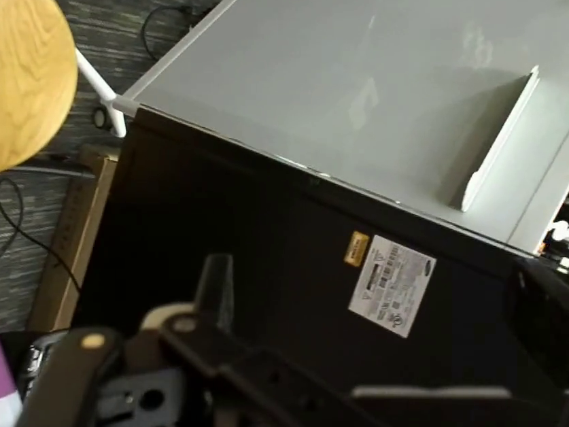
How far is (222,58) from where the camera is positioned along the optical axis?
1396mm

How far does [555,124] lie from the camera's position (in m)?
0.965

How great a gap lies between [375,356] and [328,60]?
34.55 inches

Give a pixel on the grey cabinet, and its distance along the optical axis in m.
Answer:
(353, 64), 1.211 m

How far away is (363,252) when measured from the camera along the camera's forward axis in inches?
22.16

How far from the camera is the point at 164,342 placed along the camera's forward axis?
0.356 ft

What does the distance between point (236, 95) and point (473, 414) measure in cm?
124.9

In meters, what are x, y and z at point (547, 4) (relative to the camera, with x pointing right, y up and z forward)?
(0.602, 0.479, 1.156)

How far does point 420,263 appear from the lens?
528mm

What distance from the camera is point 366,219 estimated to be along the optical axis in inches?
22.19

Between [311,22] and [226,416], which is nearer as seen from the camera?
[226,416]

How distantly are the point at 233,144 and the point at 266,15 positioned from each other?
90.5 cm

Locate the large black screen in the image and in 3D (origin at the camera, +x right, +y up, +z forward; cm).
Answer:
(264, 213), at (-2.6, 0.0, 63.8)

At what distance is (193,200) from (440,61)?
725 mm

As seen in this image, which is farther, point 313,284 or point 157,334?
point 313,284

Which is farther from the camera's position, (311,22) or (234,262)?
(311,22)

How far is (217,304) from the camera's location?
0.124m

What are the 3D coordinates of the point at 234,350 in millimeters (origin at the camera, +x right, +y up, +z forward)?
(-10, -28, 100)

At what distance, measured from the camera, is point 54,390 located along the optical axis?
0.295 feet
